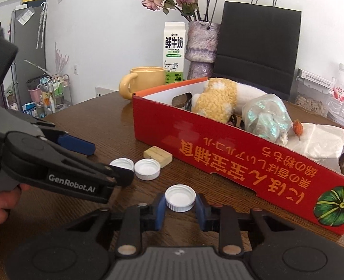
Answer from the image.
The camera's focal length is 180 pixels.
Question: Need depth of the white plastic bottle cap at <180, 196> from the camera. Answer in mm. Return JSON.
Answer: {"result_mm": 152}

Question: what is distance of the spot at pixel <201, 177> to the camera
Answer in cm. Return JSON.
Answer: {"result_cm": 20}

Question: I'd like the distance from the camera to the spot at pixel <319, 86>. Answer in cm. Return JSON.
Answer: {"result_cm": 33}

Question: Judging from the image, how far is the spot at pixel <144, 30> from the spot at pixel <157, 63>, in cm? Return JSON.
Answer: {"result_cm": 20}

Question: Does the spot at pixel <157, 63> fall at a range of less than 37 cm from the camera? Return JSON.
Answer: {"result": false}

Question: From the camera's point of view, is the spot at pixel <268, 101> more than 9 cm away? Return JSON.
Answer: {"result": true}

